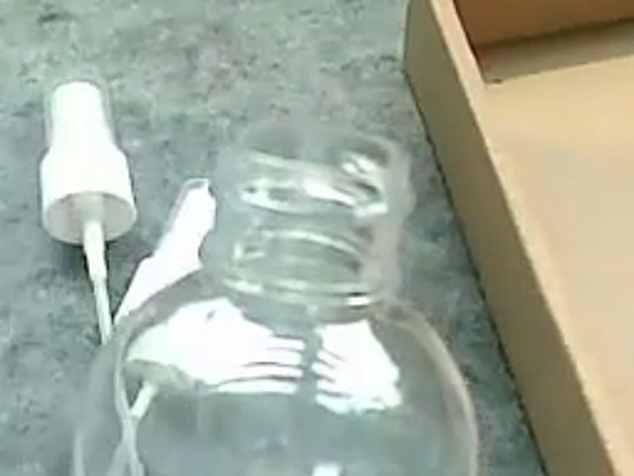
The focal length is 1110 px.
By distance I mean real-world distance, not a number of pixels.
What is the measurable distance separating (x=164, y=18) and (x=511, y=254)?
129 mm

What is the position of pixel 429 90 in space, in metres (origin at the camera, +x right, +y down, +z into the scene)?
(0.030, -0.039, 0.298)

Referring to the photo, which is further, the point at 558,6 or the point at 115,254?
the point at 558,6

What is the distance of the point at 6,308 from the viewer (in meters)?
0.278

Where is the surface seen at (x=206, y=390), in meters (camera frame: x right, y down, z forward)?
(-0.012, 0.016, 0.116)

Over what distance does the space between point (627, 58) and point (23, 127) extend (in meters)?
0.171

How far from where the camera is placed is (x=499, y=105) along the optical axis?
0.316 metres

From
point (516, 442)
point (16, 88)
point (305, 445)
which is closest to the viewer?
point (305, 445)

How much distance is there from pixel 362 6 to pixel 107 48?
0.246 feet

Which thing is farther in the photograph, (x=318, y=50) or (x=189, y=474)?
(x=318, y=50)

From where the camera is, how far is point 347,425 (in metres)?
0.115

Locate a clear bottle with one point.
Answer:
(298, 283)

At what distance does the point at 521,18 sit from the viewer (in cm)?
31.8

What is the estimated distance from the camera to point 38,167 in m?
0.298

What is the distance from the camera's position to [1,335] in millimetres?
274

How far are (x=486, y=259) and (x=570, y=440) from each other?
0.175ft

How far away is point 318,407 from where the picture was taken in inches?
4.54

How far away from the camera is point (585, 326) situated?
11.24 inches
